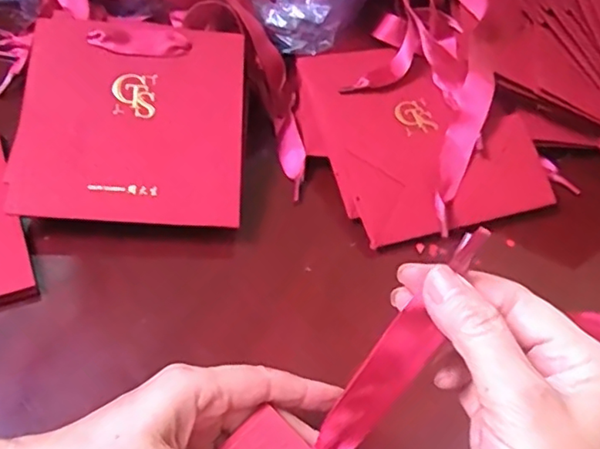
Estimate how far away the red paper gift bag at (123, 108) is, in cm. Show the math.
Edge pixels: (18, 121), (241, 120)
True span ≈ 14.5 cm
Apparent span = sqrt((241 - 18)^2 + (121 - 120)^2) = 223 px
Focal length ≈ 590 px
Distance from the camera = focal length * true span / apparent span = 590 * 14.5 / 223 = 38.4 cm
